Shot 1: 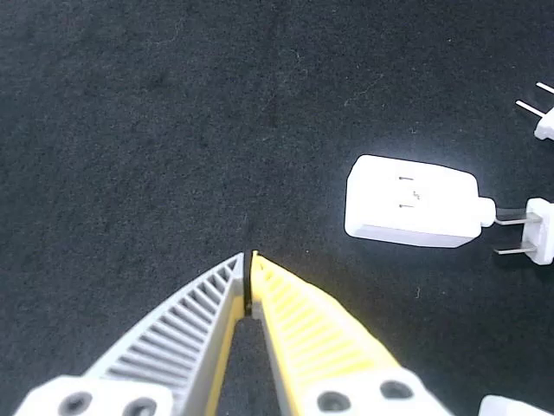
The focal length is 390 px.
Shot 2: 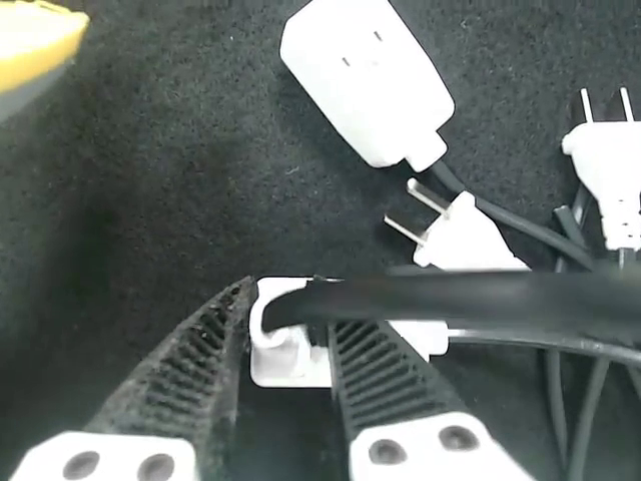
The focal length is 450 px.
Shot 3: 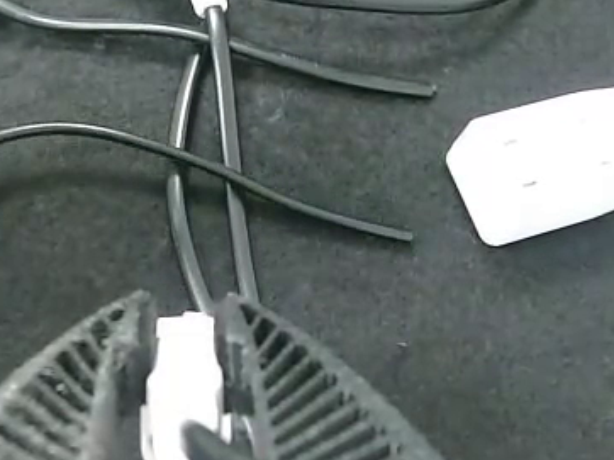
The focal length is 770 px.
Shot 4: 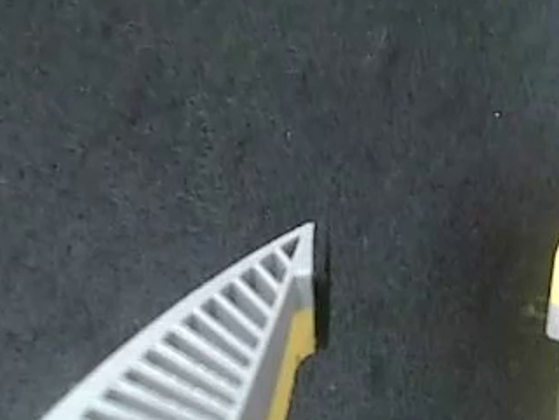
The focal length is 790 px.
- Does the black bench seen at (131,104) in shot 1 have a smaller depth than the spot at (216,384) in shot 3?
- No
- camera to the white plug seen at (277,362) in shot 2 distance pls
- Roughly 12 centimeters
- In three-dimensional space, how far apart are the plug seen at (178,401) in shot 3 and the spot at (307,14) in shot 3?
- Roughly 14 centimeters
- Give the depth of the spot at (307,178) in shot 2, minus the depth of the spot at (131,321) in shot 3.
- 2 centimeters
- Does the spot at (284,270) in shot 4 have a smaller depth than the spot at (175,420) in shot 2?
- No
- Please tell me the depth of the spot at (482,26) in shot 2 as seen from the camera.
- Roughly 15 centimeters
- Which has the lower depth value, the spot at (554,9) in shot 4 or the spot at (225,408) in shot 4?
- The spot at (225,408) in shot 4
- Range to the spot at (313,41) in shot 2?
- Roughly 12 centimeters
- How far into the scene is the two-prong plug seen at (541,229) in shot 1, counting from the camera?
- Roughly 15 centimeters
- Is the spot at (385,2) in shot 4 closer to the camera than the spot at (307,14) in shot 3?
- Yes
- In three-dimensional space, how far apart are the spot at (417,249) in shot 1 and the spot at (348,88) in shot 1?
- Roughly 8 centimeters
